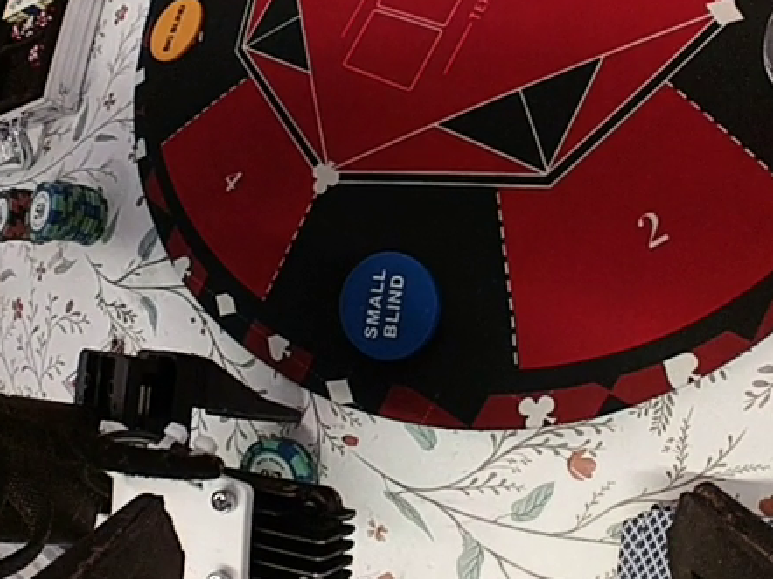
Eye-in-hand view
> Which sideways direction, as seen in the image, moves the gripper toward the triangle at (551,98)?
right
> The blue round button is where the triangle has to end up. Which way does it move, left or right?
left
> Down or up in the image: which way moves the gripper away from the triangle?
down
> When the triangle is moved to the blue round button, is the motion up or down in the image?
down
